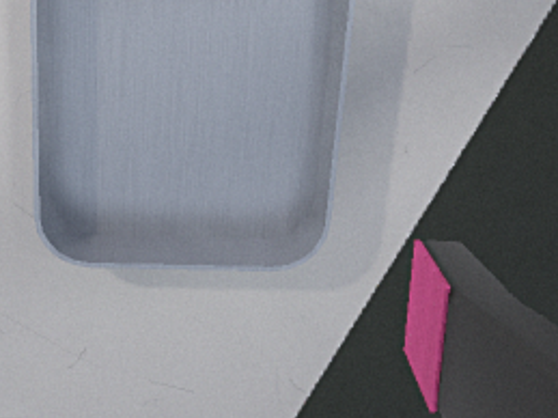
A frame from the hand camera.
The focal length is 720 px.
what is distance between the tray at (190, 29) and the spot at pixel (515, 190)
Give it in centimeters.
About 68.1 cm

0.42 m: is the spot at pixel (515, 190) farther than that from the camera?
Yes

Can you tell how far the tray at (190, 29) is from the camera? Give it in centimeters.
About 37.7 cm

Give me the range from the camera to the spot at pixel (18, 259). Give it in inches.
About 16.8 in

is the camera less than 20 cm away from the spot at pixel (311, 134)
No

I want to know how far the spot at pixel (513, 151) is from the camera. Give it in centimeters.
About 99.1 cm

